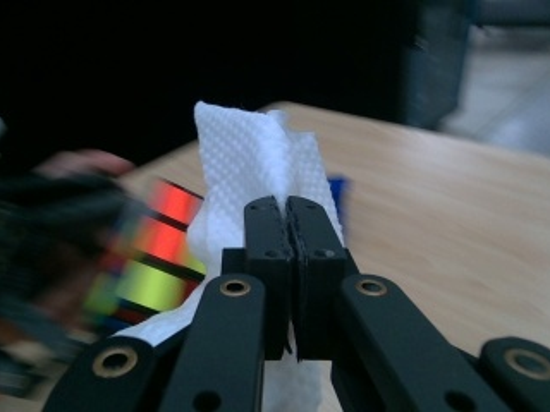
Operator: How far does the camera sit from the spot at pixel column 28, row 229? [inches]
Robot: ~6.9 inches.
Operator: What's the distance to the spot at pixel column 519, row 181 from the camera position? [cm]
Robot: ~43.3 centimeters.
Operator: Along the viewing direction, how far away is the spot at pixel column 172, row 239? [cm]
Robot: ~14.6 centimeters.
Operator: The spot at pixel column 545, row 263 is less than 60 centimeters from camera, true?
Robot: Yes.
